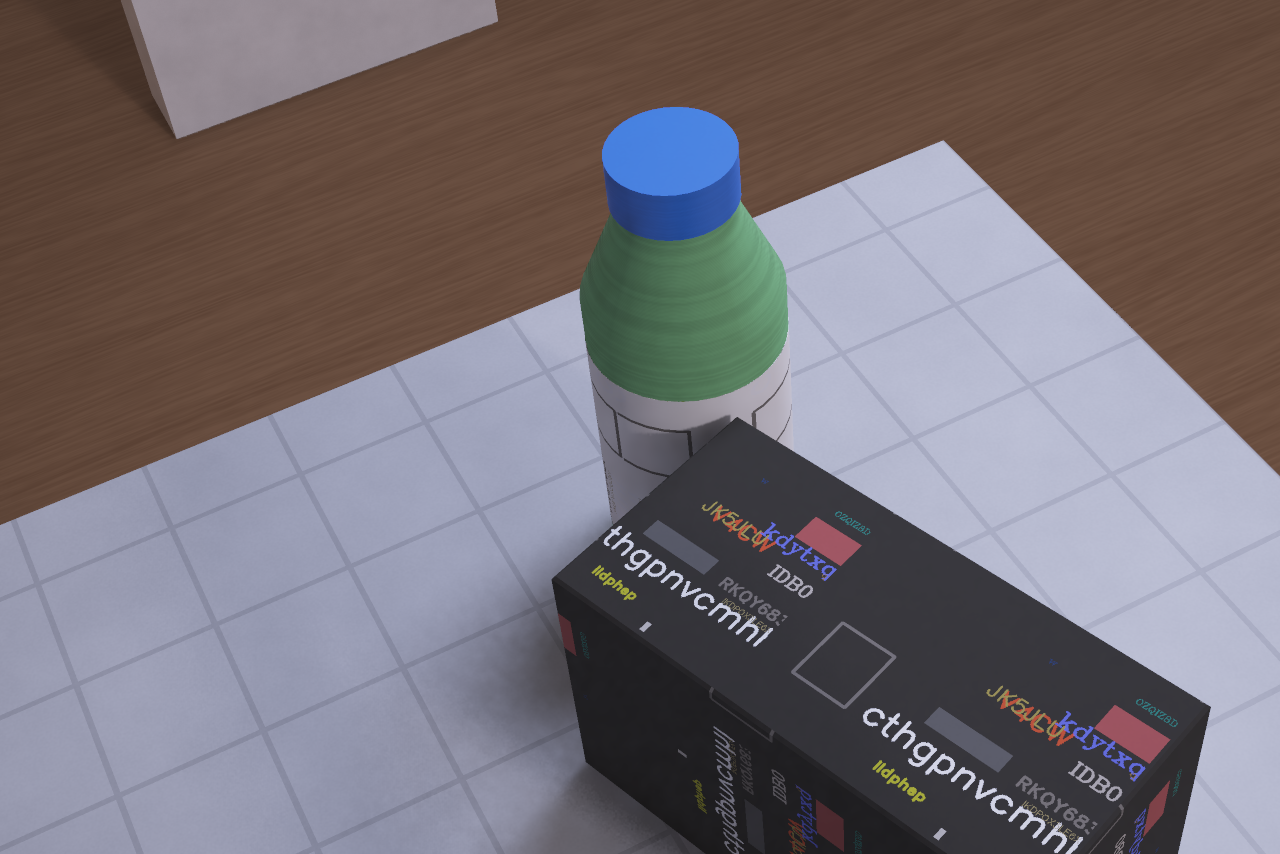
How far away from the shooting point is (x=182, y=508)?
55.9 centimetres

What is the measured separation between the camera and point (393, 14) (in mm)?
1756

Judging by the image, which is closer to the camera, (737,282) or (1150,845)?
(1150,845)

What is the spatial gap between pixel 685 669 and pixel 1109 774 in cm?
8.8

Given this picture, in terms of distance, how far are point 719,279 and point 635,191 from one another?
30 millimetres

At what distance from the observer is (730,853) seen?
459 mm

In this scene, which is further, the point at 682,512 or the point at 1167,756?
the point at 682,512

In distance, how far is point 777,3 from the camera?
1.80 m

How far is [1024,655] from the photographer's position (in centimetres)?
41.2

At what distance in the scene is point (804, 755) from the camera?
0.40m

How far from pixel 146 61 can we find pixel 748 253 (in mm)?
1367

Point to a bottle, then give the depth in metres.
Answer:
(680, 303), 0.445 metres

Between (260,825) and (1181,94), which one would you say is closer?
(260,825)

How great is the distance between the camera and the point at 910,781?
0.39 meters

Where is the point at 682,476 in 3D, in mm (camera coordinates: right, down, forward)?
(10, 11, 453)

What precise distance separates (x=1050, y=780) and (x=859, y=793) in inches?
1.47

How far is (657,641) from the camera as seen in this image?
0.42 metres

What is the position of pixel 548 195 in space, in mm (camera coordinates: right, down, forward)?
(-76, -191, 1651)
